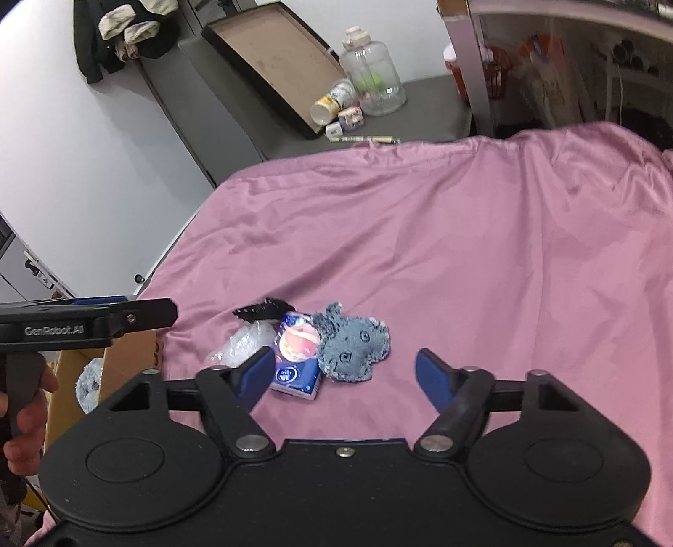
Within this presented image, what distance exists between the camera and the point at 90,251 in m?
1.060

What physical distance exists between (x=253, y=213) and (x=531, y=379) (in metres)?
0.470

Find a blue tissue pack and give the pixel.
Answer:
[296,358]

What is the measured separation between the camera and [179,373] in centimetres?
34.4

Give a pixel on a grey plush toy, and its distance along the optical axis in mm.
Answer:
[351, 346], 258 mm

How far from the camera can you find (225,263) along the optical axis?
43.9 centimetres

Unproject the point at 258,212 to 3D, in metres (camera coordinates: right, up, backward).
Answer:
(-0.137, 0.104, -0.478)

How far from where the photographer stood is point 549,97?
52.7 cm

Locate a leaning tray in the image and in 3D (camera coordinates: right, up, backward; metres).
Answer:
[274, 63], at (-0.188, 0.568, -0.675)

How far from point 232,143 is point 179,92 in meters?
0.392

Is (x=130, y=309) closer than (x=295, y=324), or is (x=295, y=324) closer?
(x=130, y=309)

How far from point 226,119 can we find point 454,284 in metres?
1.340

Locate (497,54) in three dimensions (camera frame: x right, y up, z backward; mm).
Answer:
(365, 536, -544)

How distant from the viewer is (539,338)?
0.684 feet

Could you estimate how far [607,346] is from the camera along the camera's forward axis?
0.188 m

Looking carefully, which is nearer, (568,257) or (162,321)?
(162,321)

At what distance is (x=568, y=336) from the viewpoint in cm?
20.9

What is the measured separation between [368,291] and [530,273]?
0.157 metres

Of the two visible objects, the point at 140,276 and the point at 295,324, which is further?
the point at 140,276

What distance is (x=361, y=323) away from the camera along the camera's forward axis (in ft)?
0.909
